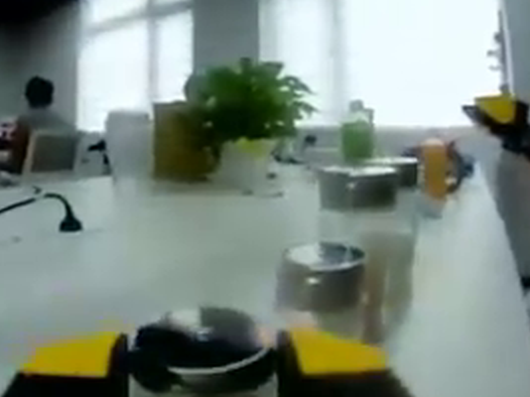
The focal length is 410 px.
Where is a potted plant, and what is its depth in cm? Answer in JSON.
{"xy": [249, 106], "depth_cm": 110.9}
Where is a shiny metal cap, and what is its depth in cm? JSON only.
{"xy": [346, 187], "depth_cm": 25.9}
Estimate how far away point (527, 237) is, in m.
1.838
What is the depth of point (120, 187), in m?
1.125
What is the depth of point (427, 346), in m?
0.236
